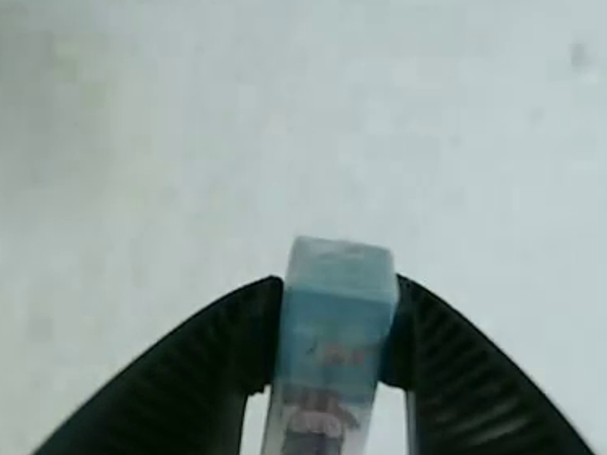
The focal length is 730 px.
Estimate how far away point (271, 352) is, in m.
0.127
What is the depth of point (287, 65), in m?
0.272
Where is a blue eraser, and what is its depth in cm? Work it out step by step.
Pixel: (335, 334)
Edge pixels: (270, 403), (369, 418)
Size in the image = √((369 − 270)² + (418 − 403)²) = 100 px
Physical size ≈ 1.8 cm
Depth = focal length × physical size ÷ size in the image = 730 × 1.8 ÷ 100 = 13.1 cm
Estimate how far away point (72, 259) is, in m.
0.239
